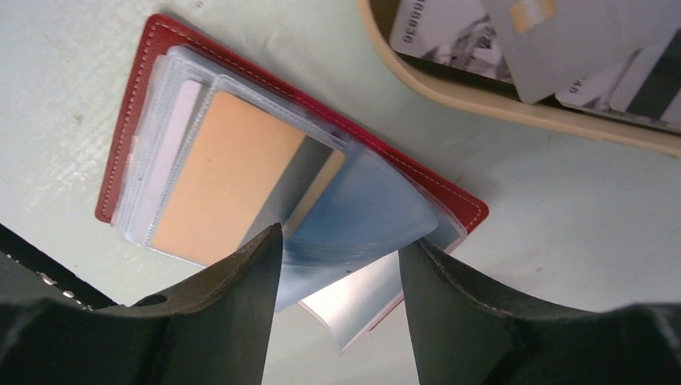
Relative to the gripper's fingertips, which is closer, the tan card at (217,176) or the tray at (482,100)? the tan card
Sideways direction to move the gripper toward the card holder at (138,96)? left
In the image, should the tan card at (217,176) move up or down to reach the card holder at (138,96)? up
